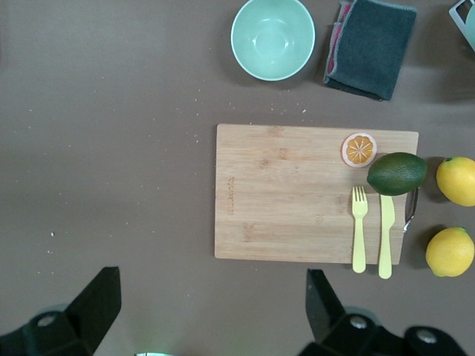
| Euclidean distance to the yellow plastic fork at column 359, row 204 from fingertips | 41.5 cm |
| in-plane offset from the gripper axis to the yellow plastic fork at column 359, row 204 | 21.6 cm to the right and 5.3 cm down |
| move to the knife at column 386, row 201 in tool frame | 26.4 cm to the right, 4.9 cm down and 35.6 cm forward |
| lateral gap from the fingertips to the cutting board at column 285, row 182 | 9.5 cm to the right |
